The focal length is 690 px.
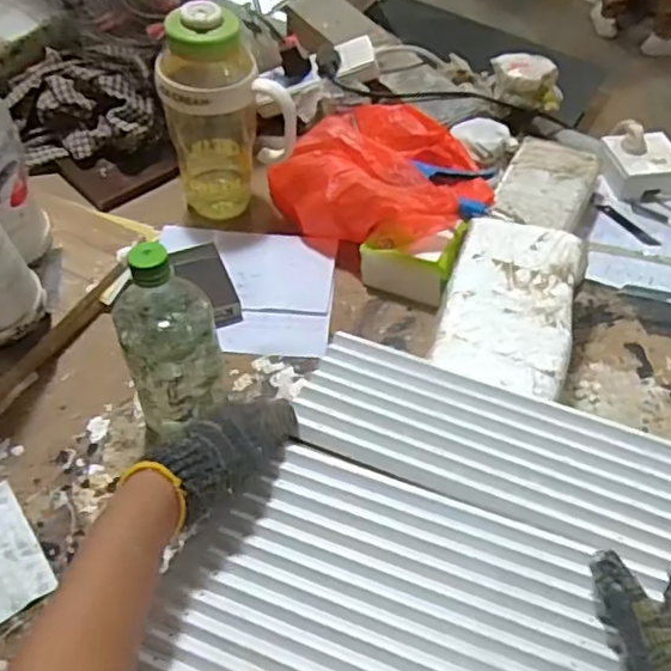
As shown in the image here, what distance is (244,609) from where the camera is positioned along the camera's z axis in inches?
17.51

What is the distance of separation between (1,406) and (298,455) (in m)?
0.321

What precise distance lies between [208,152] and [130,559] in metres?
0.581

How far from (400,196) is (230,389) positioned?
265mm

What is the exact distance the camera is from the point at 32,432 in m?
0.645

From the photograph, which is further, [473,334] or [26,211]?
[26,211]

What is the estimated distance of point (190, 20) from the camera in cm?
69.7

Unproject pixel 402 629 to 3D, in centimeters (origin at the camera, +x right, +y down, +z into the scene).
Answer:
(4.3, 19.0, 44.0)

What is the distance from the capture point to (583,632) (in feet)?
1.405

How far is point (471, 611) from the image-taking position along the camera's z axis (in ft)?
1.462

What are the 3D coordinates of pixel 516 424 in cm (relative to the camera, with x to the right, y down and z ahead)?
(14.1, 6.9, 53.4)

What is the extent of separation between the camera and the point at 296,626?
0.441 metres

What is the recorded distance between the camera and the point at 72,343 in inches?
27.95

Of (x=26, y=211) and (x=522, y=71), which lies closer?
(x=26, y=211)

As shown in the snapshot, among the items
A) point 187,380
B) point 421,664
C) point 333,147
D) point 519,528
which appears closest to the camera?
point 421,664

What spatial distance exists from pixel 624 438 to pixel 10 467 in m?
0.526

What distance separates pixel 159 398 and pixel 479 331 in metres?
0.282

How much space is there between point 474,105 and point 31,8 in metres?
0.590

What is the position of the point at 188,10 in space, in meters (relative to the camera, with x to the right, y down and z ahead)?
(-0.147, -0.326, 0.698)

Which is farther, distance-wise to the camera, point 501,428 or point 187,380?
point 187,380

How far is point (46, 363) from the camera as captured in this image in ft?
2.263

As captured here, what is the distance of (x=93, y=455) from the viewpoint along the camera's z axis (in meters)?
0.633

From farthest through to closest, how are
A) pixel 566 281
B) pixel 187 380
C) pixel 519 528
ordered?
pixel 566 281 → pixel 187 380 → pixel 519 528
